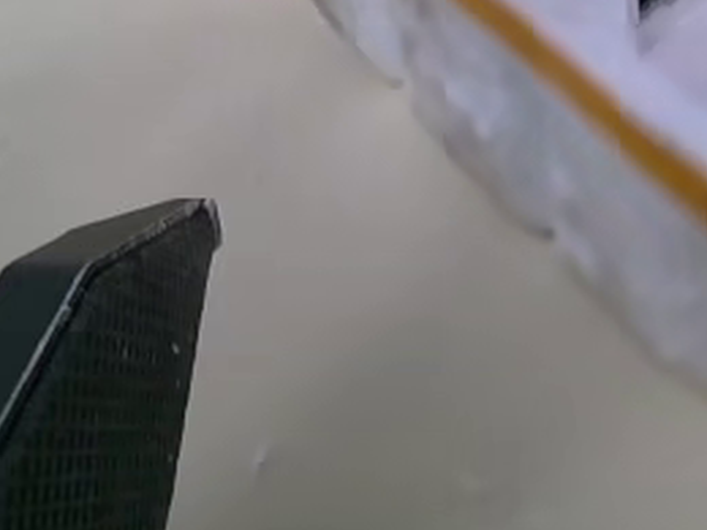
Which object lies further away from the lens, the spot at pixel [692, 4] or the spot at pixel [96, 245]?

the spot at pixel [692, 4]

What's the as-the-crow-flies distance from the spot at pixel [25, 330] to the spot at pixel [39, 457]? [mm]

roughly 9 mm

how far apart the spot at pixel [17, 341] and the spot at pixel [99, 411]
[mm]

roughly 8 mm

